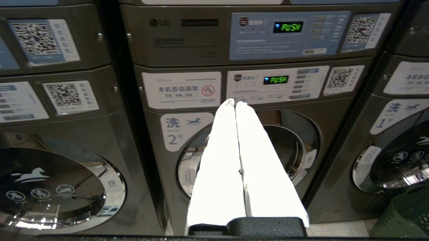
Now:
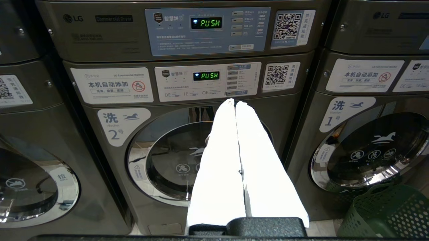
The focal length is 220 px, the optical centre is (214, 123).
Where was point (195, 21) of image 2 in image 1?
[277, 25]
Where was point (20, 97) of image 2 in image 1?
[88, 103]
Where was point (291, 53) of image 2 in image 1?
[358, 56]
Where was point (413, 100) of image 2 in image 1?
out of view
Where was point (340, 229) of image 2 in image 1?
[373, 230]
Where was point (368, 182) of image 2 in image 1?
[407, 183]
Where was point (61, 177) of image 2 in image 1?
[111, 183]
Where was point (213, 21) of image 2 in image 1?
[294, 25]
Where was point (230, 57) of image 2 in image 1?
[302, 61]
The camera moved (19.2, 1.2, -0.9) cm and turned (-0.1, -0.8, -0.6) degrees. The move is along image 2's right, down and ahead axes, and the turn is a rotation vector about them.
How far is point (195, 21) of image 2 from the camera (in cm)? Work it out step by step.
Match in image 1: (277, 25)
Lens distortion: small
With the camera's turn undone = (277, 25) rotated by (0.1, 0.8, 0.6) degrees = (281, 25)
Shift in x = 281 − 195 = 86 px
Pixels from centre = 281 − 214 = 67 px
Depth = (focal length × move right − pixels from centre × move ahead) ÷ shift = (220 × 19.2 − 67 × (-0.9)) ÷ 86 = (4224 − (-60.3)) ÷ 86 = 4284.3 ÷ 86 = 49.8 cm
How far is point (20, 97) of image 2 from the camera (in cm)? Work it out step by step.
Match in image 1: (88, 103)
Lens distortion: small
With the camera's turn undone = (88, 103) rotated by (0.1, 0.8, 0.6) degrees = (92, 101)
Shift in x = 92 − 20 = 72 px
Pixels from centre = 92 − 214 = -122 px
Depth = (focal length × move right − pixels from centre × move ahead) ÷ shift = (220 × 19.2 − (-122) × (-0.9)) ÷ 72 = (4224 − 109.8) ÷ 72 = 4114.2 ÷ 72 = 57.1 cm
